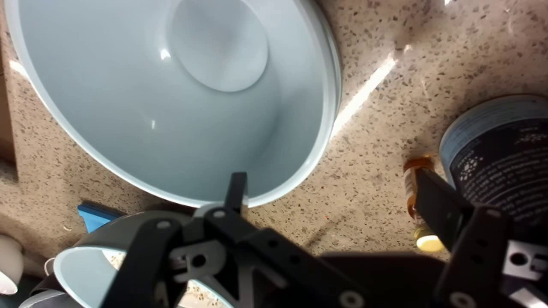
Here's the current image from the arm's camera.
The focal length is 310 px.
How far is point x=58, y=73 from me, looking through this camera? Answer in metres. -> 0.215 m.
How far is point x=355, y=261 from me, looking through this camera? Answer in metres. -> 0.093 m.
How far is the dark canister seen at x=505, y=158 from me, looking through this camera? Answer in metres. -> 0.179 m.
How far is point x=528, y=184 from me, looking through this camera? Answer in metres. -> 0.162 m.
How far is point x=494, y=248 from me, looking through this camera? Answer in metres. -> 0.090 m.
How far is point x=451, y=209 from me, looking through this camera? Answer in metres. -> 0.130 m.
